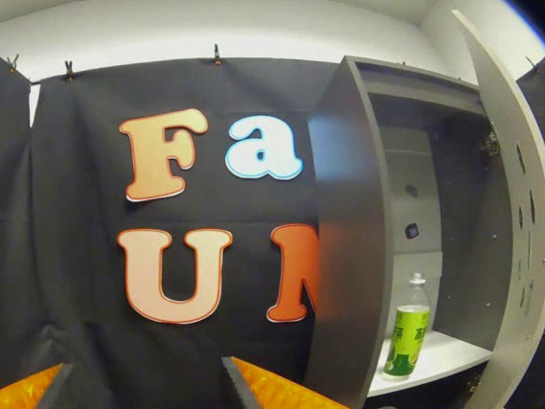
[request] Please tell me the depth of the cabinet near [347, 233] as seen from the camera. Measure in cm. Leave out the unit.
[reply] 60.0
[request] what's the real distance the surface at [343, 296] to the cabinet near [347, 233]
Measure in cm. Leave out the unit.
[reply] 14.0
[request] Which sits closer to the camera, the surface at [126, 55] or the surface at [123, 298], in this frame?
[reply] surface at [123, 298]
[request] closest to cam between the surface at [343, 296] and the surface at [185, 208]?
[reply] surface at [343, 296]
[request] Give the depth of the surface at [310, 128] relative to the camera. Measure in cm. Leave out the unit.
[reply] 80.1
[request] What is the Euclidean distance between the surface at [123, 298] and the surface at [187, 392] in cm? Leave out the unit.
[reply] 41.9
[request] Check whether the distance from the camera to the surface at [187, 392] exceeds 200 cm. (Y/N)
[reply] N.
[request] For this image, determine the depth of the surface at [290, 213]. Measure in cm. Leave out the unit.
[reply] 91.0
